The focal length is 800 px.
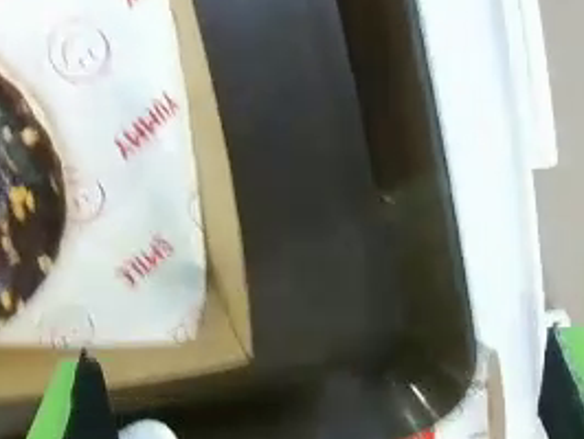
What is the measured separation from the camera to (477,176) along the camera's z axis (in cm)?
46.0

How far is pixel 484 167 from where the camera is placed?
45.8 centimetres

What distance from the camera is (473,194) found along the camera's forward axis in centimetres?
46.4

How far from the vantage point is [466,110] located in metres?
0.445

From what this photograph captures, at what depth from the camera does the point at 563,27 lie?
43.7cm

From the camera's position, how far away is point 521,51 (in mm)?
415

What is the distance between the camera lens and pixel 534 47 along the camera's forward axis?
413 mm

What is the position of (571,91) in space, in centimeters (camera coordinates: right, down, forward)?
(16.8, -7.4, 45.2)

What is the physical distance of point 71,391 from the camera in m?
0.127

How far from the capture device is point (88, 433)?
12.8cm
